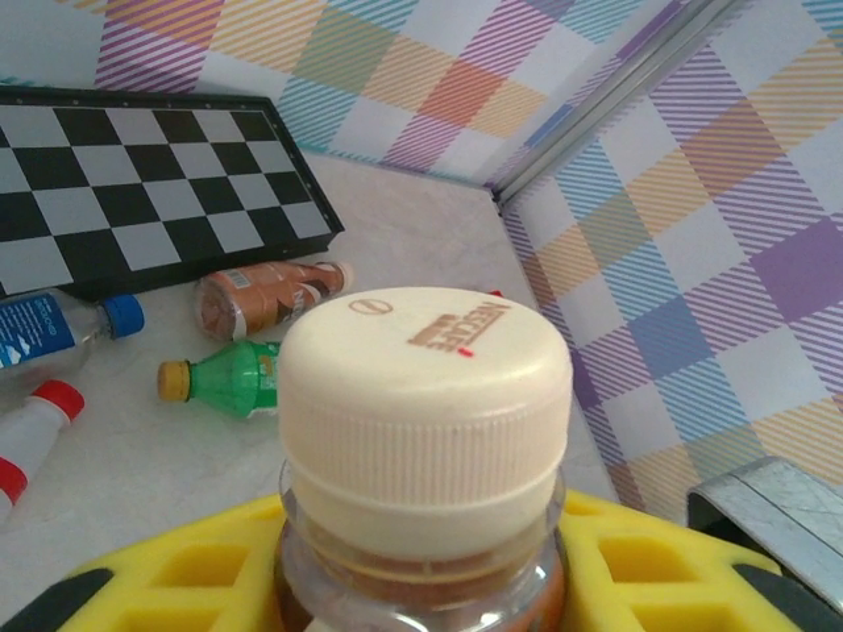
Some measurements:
(1) Distance from camera: which is greater, the green bottle at (232, 381) or the white bottle at (30, 428)?
Solution: the green bottle
(2) Does the cream cap at (426, 395) measure less than 1.8 cm from side to side? Write 1 for yes and 0 for no.
Solution: 0
(3) Which is closer to where the photo was taken from, the blue-capped bottle at (50, 329) or the cream cap at (426, 395)?
Solution: the cream cap
